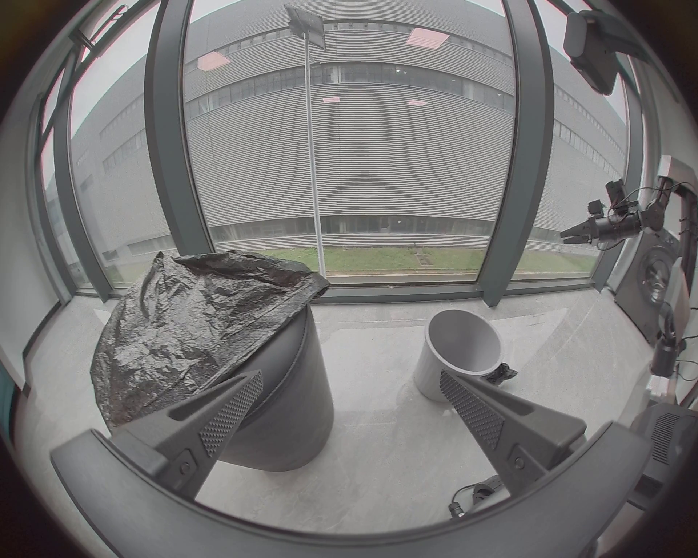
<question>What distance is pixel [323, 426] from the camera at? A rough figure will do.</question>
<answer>36 cm</answer>
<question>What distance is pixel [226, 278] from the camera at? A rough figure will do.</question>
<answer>25 cm</answer>
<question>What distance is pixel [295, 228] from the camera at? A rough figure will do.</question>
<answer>77 cm</answer>
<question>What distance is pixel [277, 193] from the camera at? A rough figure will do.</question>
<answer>68 cm</answer>
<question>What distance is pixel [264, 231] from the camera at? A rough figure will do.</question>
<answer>77 cm</answer>
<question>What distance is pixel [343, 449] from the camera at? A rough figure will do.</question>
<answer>41 cm</answer>
